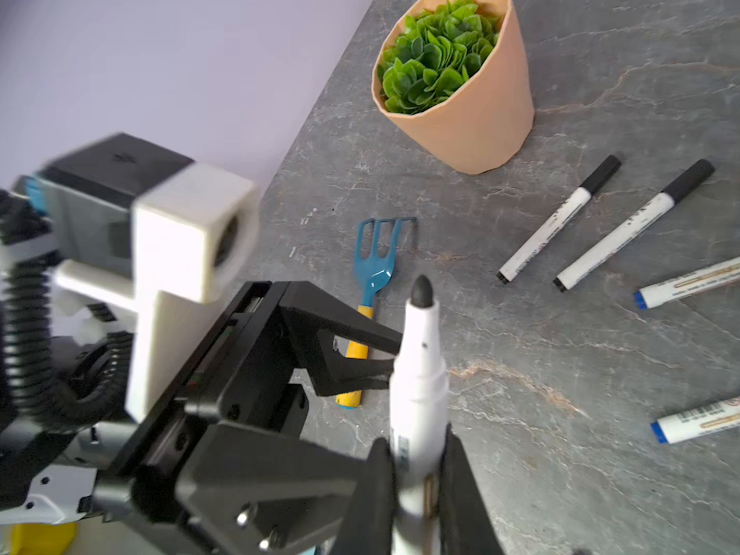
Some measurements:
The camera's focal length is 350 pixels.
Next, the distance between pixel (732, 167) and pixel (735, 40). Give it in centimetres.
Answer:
Somewhere around 10.8 cm.
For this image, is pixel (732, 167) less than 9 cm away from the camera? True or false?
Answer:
false
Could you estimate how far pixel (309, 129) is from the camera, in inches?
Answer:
I'd say 24.7 in.
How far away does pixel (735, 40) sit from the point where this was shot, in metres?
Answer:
That's 0.238 m.
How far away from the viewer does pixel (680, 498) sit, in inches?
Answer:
I'd estimate 8.1 in.
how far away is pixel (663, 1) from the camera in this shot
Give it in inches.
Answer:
11.1 in from the camera.
